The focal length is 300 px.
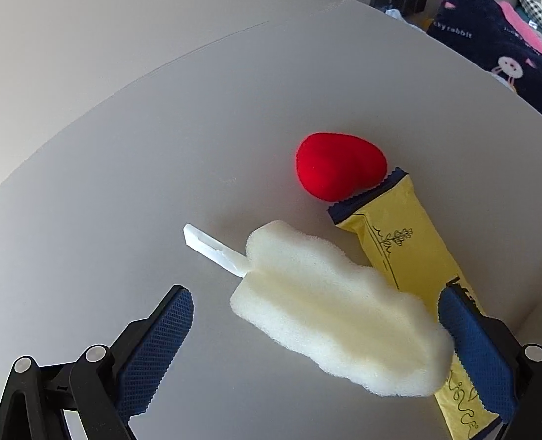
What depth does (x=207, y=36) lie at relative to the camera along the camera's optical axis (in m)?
0.232

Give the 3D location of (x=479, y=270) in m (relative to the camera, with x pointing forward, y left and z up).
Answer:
(0.138, -0.114, -0.030)

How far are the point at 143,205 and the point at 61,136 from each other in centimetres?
11.2

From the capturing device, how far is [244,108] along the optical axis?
0.640 feet

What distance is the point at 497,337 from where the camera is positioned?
0.064m

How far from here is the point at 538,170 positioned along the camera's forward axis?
0.173 meters

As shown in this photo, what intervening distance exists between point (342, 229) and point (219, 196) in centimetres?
6.7

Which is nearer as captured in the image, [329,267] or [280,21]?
[329,267]

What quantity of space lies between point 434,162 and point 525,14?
5.537 ft

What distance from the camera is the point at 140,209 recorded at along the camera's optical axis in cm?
15.9

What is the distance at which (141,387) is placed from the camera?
7.3 cm

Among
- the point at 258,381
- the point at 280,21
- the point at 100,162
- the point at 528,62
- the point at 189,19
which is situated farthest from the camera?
the point at 528,62

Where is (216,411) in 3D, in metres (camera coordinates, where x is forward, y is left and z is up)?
(0.112, 0.027, -0.083)

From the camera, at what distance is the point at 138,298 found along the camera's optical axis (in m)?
0.136

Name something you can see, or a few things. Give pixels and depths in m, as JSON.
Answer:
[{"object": "long yellow wrapper", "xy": [395, 243], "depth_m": 0.124}, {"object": "pale foam sponge", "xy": [331, 317], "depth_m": 0.093}]

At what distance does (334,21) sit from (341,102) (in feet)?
0.459

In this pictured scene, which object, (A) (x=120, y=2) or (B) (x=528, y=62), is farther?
(B) (x=528, y=62)

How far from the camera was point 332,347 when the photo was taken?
8.8cm
